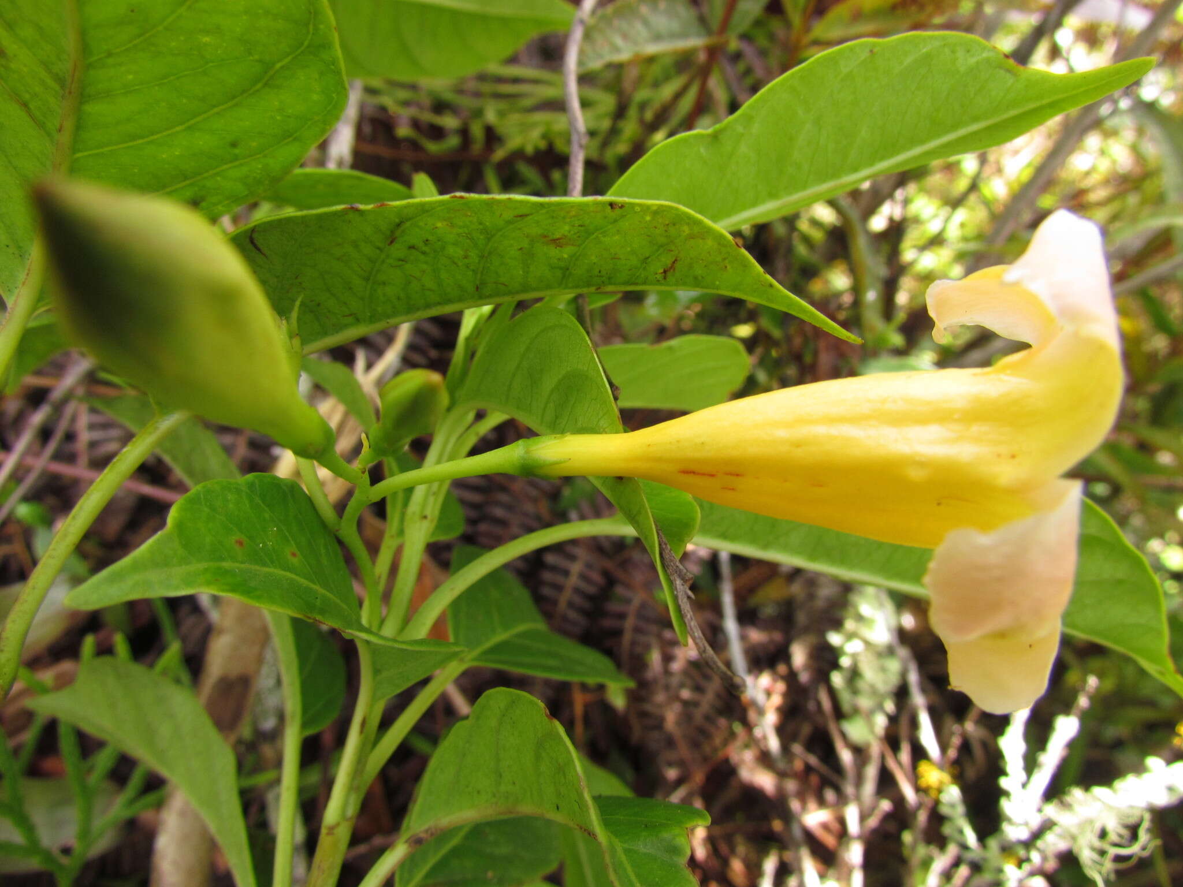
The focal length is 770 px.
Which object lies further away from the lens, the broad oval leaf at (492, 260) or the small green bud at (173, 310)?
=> the broad oval leaf
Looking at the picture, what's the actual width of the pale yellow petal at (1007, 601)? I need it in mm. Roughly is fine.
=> about 14 mm
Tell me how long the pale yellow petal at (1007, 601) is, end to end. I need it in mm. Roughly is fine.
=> about 24 mm
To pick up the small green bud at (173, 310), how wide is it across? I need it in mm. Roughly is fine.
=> about 13 mm
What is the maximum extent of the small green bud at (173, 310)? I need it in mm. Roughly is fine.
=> about 31 mm
